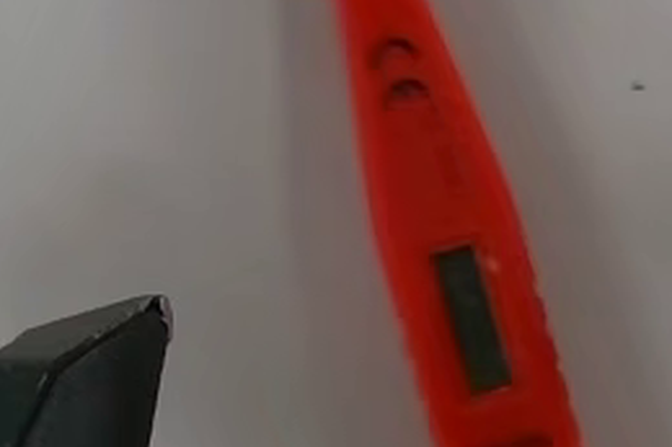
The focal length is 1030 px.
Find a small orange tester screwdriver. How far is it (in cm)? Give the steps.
Pixel: (438, 192)
Edge pixels: (370, 205), (499, 167)
Apparent span = √((499 − 370)² + (205 − 167)²) = 134 px
Real span ≈ 1.5 cm
Depth = focal length × real span / apparent span = 1030 × 1.5 / 134 = 11.5 cm
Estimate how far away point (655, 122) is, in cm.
12.4
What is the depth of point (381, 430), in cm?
12.4
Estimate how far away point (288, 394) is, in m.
0.122
